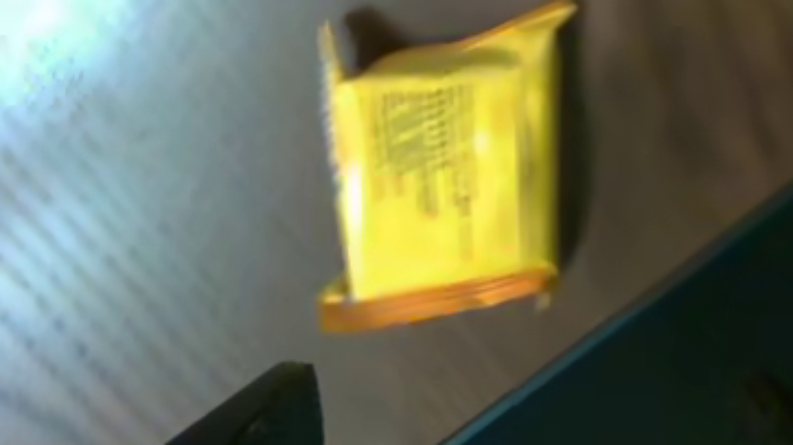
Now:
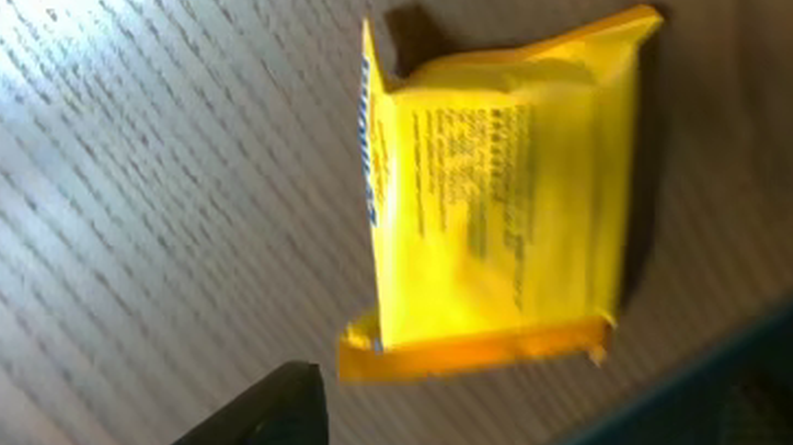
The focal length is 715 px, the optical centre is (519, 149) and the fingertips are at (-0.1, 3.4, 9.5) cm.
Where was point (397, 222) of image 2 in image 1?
[360, 190]
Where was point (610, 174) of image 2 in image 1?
[538, 141]
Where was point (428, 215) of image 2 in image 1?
[386, 183]
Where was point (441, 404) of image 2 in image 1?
[410, 354]
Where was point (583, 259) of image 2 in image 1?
[519, 215]
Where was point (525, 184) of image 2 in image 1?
[466, 152]
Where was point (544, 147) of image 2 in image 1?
[479, 120]
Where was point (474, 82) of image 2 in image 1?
[418, 69]
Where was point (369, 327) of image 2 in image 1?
[341, 284]
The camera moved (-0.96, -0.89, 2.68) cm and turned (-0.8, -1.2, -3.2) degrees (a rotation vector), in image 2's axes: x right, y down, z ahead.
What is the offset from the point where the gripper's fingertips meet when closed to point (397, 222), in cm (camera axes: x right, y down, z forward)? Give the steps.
Same point in image 1: (360, 190)
Lens distortion: small
Without the rotation = (360, 190) rotated by (0.8, 1.2, 3.2) degrees = (374, 171)
Parallax in y = 171 − 222 = -51 px
Pixels from centre = 171 − 149 = 22 px
Depth = (focal length × move down − pixels from centre × move ahead) / parallax = (715 × (-0.89) − 22 × 2.68) / (-51) = (-636.35 − 58.96) / (-51) = -695.31 / (-51) = 13.6 cm
Right of the camera = (x − centre x) × depth / focal length = (397 − 519) × 13.6 / 715 = -2.3 cm
Down from the camera = (y − centre y) × depth / focal length = (222 − 149) × 13.6 / 715 = 1.4 cm
Offset = (right, down, depth) − fingertips = (-2.3, 1.4, 13.6) − (-0.1, 3.4, 9.5) = (-2.2, -2.0, 4.1) cm
Between the fingers? no
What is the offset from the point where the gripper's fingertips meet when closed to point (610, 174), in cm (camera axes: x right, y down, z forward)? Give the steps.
Same point in image 1: (538, 141)
Lens distortion: small
Without the rotation = (538, 141) rotated by (0.8, 1.2, 3.2) degrees = (554, 133)
Parallax in x = 554 − 610 = -56 px
Pixels from centre = 554 − 519 = 35 px
Depth = (focal length × move right − pixels from centre × move ahead) / parallax = (715 × (-0.96) − 35 × 2.68) / (-56) = (-686.4 − 93.8) / (-56) = -780.2 / (-56) = 13.9 cm
Right of the camera = (x − centre x) × depth / focal length = (610 − 519) × 13.9 / 715 = 1.8 cm
Down from the camera = (y − centre y) × depth / focal length = (174 − 149) × 13.9 / 715 = 0.5 cm
Offset = (right, down, depth) − fingertips = (1.8, 0.5, 13.9) − (-0.1, 3.4, 9.5) = (1.9, -2.9, 4.4) cm
Between the fingers? no
